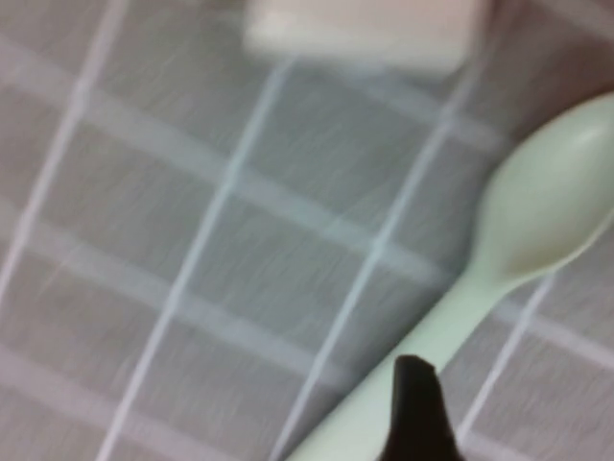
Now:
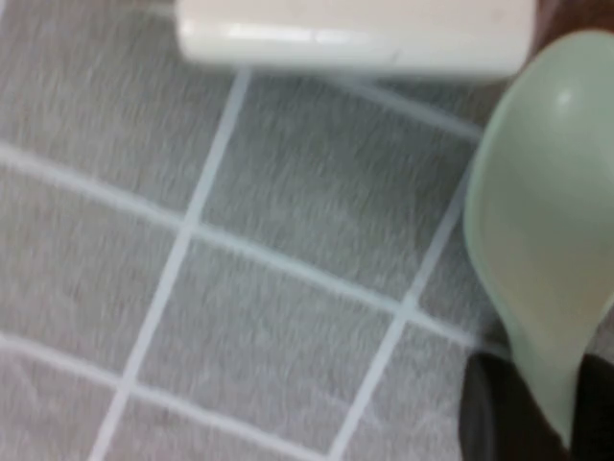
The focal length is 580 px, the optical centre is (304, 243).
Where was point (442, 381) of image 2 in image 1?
[408, 300]
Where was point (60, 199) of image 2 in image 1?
[141, 149]
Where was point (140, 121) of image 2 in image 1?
[202, 97]
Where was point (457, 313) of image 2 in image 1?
[421, 250]
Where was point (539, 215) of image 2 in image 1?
[483, 180]
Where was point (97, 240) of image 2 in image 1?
[164, 181]
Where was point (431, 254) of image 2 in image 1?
[404, 205]
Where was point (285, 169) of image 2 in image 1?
[303, 137]
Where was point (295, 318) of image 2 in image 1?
[303, 247]
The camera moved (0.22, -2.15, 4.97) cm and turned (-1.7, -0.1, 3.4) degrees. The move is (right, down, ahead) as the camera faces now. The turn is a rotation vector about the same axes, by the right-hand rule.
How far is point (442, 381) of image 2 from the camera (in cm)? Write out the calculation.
Match in image 1: (408, 300)
Lens distortion: small
Corrected for the turn = (408, 300) rotated by (1.7, 0.1, -3.4) degrees = (411, 276)
Disparity in y = 276 − 381 = -105 px
Pixels from centre = 276 − 243 = 33 px
Depth = (focal length × move down − pixels from centre × move ahead) / disparity = (580 × (-2.15) − 33 × 4.97) / (-105) = (-1247 − 164.01) / (-105) = -1411.01 / (-105) = 13.4 cm
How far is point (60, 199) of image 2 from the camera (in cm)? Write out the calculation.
Match in image 1: (141, 149)
Lens distortion: small
Corrected for the turn = (141, 149) rotated by (1.7, 0.1, -3.4) degrees = (135, 141)
Disparity in x = 135 − 60 = 75 px
Pixels from centre = 135 − 304 = -169 px
Depth = (focal length × move right − pixels from centre × move ahead) / disparity = (580 × 0.22 − (-169) × 4.97) / 75 = (127.6 − (-839.93)) / 75 = 967.53 / 75 = 12.9 cm
